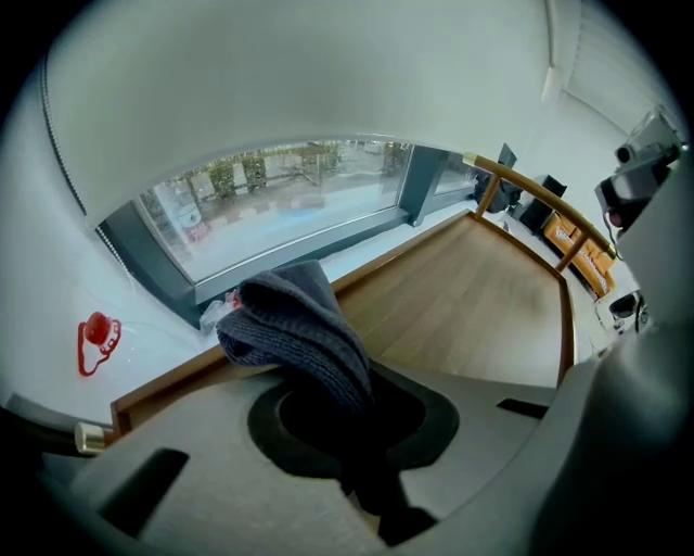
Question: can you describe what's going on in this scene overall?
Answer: it's a wide fisheye view of a bright indoor space, with a folded dark grey-blue cloth near the gripper in front. behind it there's a wood-framed surface next to a window with a pale blind pulled partway down. some dark items and an orange-brown sofa can be seen off to the right.

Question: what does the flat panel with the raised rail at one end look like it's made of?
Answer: wood, or something wood-look

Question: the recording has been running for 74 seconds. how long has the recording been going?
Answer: it's been running for 74 seconds.

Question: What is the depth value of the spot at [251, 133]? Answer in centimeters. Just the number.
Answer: 15.8

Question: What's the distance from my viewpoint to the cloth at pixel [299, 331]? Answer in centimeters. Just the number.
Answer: 7.4

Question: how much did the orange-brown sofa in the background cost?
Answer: i can't tell what the sofa cost just from a photo.

